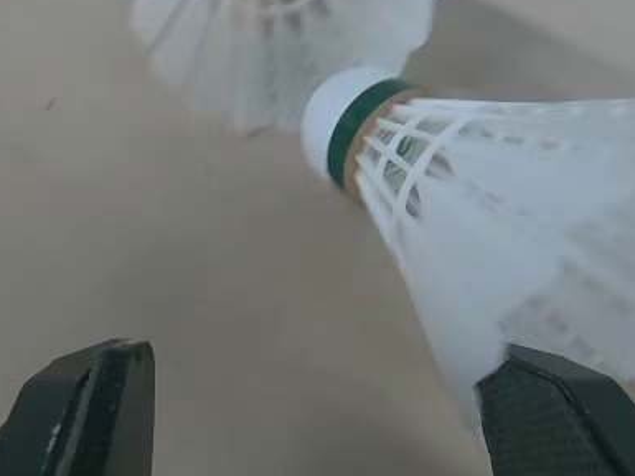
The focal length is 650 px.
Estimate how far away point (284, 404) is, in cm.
10.4
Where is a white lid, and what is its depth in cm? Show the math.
Location: (343, 88)
Edge pixels: (307, 157), (366, 68)
Span in the image = sqrt((366 - 307)^2 + (157 - 68)^2) = 107 px
Actual span: about 2.2 cm
Distance = focal length * actual span / span in the image = 650 * 2.2 / 107 = 13.4 cm
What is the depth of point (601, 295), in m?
0.095
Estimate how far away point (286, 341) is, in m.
0.111
